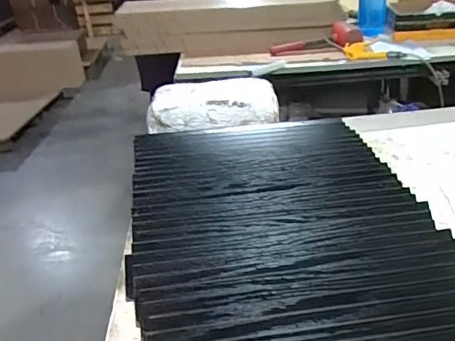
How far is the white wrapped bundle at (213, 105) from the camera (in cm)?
92.8
